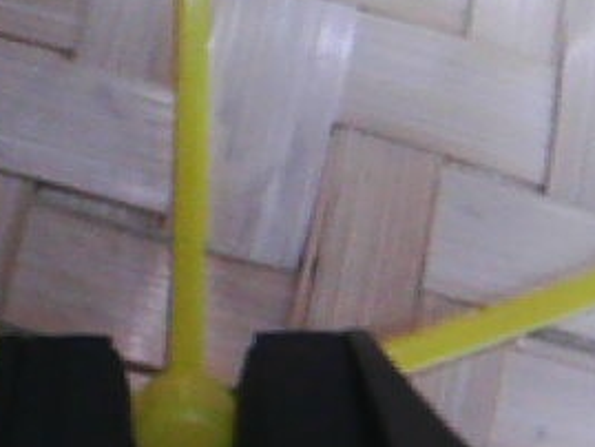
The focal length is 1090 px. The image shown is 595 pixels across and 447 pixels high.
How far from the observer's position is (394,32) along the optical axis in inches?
5.30

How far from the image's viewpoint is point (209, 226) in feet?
0.41

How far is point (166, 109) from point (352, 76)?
0.076 feet

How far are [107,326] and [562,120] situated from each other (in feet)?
0.20

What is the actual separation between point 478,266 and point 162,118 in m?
0.04

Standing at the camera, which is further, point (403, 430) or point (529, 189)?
point (529, 189)

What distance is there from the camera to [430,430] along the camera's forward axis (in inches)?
3.73

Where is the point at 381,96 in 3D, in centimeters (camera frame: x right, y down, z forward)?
(1.0, -1.5, 13.3)

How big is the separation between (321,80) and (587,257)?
38 mm

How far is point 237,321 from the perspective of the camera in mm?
126

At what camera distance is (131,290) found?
0.12 meters

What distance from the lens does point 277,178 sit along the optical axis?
0.13 metres

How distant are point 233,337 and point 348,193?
0.072 ft

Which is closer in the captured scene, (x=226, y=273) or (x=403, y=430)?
(x=403, y=430)

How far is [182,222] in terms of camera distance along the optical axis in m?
0.13

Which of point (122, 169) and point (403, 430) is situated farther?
point (122, 169)

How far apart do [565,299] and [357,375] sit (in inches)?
1.64

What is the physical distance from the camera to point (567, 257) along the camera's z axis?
137 millimetres

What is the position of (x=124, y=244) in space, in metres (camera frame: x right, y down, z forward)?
(-0.020, 0.003, 0.125)

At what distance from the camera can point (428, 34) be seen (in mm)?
136

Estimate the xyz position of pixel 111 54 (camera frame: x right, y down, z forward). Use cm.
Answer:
(-2.2, -2.0, 12.7)
